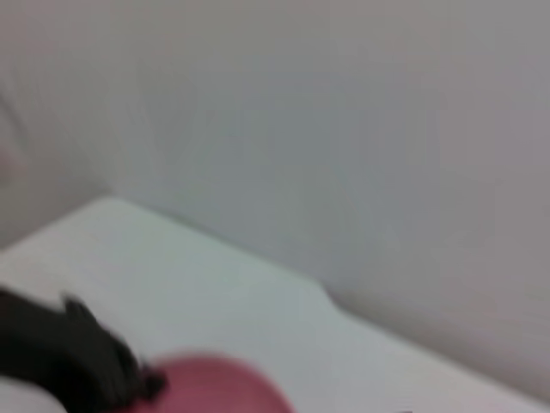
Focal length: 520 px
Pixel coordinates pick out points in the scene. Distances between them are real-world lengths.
Between the spot at pixel (281, 76) and the spot at pixel (132, 207), the distance is 36.1 cm.
In this image, the depth of the spot at pixel (449, 187) is roughly 43.5 cm.
As far as I can tell, the spot at pixel (530, 374) is 47.2 cm from the camera.
From where the picture was taken, the spot at pixel (65, 113) is about 75.8 cm away.
In this photo, of the spot at pixel (281, 76) and the spot at pixel (143, 190), the one closer to the camera is the spot at pixel (281, 76).
The camera is separated from the spot at pixel (200, 188) by 66.2 cm.
The distance between the lens and the spot at pixel (132, 207) is 75.4 cm.
